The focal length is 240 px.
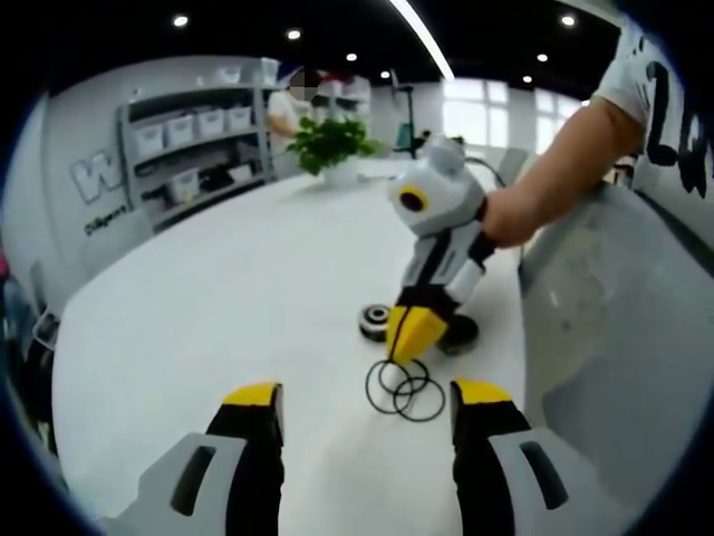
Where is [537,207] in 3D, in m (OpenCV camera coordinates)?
(0.182, -0.070, 0.192)

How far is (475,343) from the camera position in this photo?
0.711 feet

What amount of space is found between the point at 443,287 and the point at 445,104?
208.25 inches

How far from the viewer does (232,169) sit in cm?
213.8

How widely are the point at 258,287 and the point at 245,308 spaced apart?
50 millimetres

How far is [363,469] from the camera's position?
0.12 meters

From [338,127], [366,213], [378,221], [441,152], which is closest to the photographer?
[441,152]

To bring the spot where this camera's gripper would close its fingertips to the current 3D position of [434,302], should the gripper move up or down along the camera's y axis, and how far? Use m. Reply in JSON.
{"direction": "up", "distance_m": 0.037}

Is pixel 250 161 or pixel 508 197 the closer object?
pixel 508 197

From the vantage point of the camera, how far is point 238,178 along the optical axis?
7.257 feet

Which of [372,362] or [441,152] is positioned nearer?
[441,152]

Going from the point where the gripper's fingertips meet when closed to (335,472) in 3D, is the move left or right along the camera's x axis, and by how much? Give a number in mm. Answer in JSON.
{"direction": "left", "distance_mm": 23}

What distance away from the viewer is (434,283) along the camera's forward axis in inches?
7.19

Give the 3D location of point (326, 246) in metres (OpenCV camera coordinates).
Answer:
(-0.068, -0.051, 0.434)

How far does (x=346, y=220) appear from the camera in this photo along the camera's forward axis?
54.8cm

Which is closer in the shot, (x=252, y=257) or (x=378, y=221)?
(x=252, y=257)

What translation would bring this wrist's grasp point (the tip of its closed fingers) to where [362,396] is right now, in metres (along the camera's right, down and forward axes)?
(-0.004, 0.045, 0.065)

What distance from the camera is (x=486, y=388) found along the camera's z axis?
85 millimetres

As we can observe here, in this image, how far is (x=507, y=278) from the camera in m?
0.31

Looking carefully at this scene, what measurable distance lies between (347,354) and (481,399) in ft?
0.52

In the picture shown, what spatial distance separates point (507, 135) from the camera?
3.51 meters

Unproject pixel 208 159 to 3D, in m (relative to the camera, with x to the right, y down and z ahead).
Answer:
(-1.758, -1.302, 2.042)

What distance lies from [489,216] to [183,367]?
363 millimetres

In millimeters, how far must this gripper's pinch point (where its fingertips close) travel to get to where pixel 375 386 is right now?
82

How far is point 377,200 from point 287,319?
1.716 ft

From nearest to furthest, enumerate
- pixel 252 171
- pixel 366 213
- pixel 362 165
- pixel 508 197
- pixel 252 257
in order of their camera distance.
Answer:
pixel 508 197
pixel 252 257
pixel 366 213
pixel 362 165
pixel 252 171

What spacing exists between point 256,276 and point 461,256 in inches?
12.35
